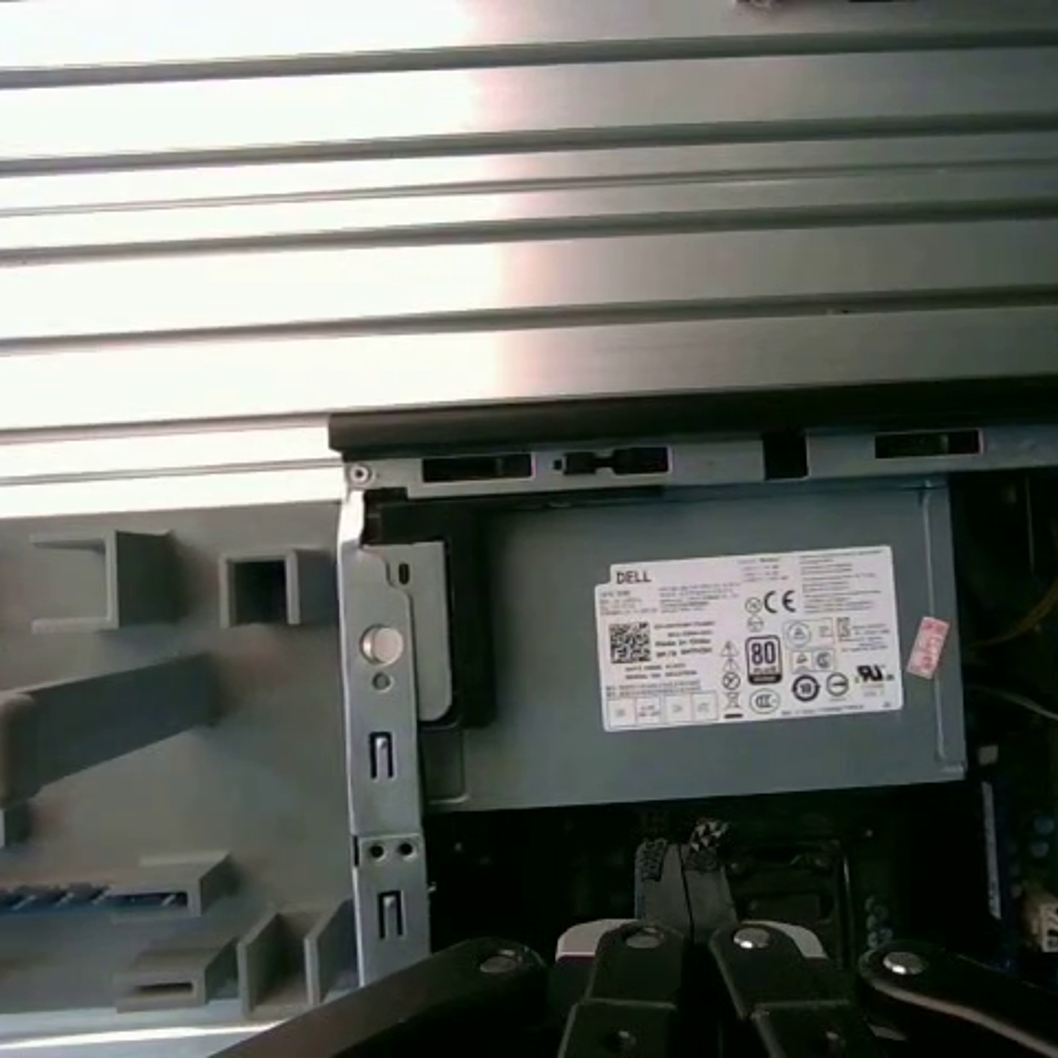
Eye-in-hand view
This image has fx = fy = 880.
Which way, up or down in the image, would the ram have to slide to end up at the tray @ (124, 728)? up
Taking the power supply as the fixed target, in which direction, right or left, must the ram travel within the frame? right
Do you think the power supply is narrow enough for the gripper fingers if they open to 3.2 cm? Write 1 for yes and 0 for no. 0
What horizontal direction, left or right, takes the tray @ (124, 728) to the power supply in this picture? right
In the image, to move the ram to the power supply, is the direction down or up? up
If the robot picked up the power supply and set it down at the ram, would the object move farther from the camera or closer to the camera? farther
